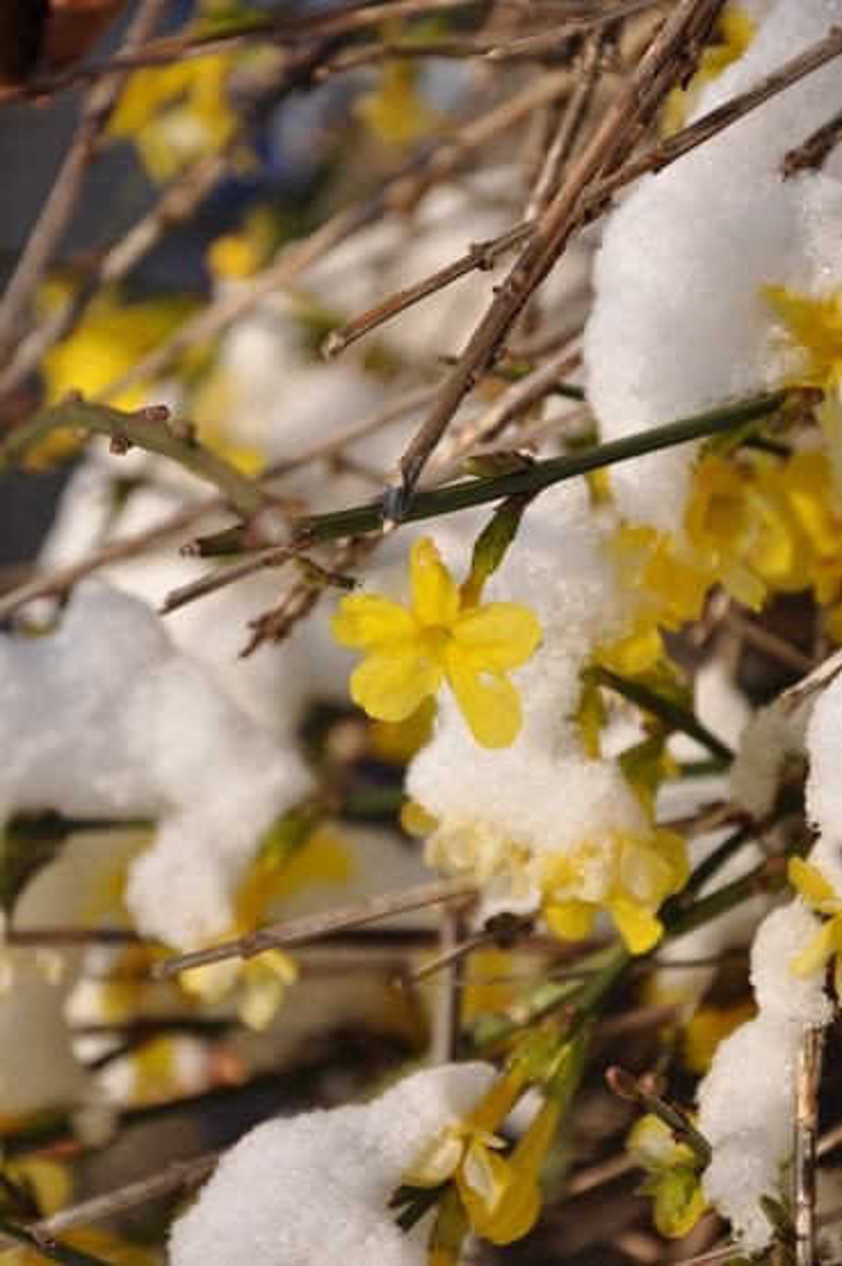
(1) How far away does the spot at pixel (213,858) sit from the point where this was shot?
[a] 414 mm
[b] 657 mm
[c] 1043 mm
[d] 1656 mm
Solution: [a] 414 mm
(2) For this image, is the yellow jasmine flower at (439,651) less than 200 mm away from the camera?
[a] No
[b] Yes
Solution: [a] No
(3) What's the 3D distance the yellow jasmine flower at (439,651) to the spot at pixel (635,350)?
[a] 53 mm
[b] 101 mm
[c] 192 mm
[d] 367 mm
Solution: [a] 53 mm
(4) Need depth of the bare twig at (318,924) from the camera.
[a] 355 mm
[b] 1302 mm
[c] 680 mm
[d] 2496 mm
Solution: [a] 355 mm
